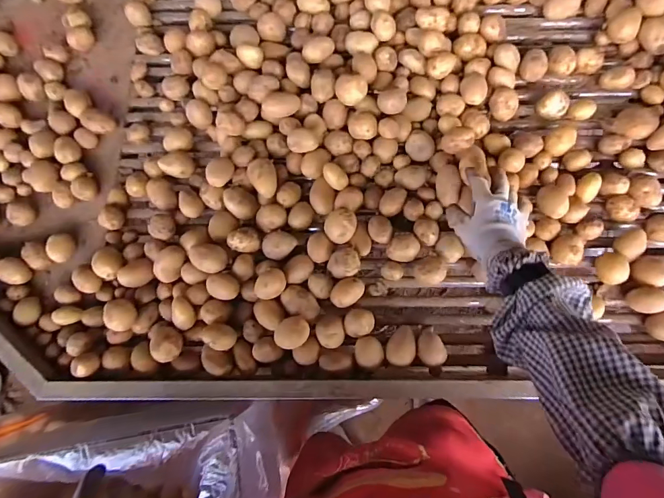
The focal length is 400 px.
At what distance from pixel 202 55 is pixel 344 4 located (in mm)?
284

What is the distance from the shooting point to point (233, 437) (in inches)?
23.24

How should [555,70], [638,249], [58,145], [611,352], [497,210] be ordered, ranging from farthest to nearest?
1. [58,145]
2. [555,70]
3. [638,249]
4. [497,210]
5. [611,352]

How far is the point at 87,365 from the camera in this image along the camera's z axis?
650 mm

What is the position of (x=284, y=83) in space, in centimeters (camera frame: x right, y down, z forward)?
(-8.1, -29.3, 71.8)

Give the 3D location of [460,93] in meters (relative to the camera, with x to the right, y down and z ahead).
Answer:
(0.227, -0.273, 0.677)

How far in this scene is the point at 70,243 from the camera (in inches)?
30.63

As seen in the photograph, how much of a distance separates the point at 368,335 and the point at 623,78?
618mm

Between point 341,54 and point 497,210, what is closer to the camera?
point 497,210

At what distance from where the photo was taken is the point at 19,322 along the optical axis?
2.333 ft

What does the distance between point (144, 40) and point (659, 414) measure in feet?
3.239

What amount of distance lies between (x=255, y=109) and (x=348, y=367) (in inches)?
18.42

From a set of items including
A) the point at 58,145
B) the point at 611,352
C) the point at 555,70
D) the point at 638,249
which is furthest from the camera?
the point at 58,145

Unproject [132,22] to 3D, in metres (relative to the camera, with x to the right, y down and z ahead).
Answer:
(-0.394, -0.454, 0.852)

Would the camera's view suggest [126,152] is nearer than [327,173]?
No

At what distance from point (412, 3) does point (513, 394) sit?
70.5cm

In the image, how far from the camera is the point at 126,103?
84.6 centimetres

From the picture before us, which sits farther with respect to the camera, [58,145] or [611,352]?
[58,145]

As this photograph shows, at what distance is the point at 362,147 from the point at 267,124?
0.186 metres

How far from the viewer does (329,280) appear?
0.631m

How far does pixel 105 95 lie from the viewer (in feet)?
2.820

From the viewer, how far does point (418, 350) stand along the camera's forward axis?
585 mm

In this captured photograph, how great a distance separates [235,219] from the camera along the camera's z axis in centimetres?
70.4
